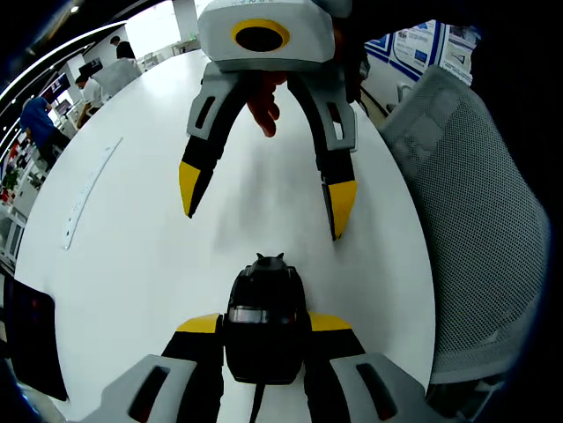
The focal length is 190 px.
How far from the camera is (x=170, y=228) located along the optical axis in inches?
7.76

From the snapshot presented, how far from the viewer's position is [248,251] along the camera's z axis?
186 mm

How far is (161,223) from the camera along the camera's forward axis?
0.200 meters

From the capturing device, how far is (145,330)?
5.18 inches

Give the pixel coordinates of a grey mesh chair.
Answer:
(467, 220)

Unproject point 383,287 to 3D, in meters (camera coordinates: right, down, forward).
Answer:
(0.110, 0.079, 0.166)

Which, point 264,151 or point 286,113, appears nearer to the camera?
point 264,151

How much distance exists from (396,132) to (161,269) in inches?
16.97

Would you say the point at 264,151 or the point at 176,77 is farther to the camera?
the point at 176,77

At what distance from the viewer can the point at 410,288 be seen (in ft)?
0.535

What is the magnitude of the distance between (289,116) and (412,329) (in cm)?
37.6

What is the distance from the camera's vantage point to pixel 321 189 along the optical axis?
22.8 centimetres

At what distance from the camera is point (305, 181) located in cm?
23.4

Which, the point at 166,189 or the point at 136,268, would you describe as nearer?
the point at 136,268

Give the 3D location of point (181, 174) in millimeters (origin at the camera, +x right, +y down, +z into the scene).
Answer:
(-80, -31, 133)

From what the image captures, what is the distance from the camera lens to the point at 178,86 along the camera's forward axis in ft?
1.553

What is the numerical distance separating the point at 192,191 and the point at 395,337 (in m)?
0.243

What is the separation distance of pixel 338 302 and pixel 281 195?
136 mm
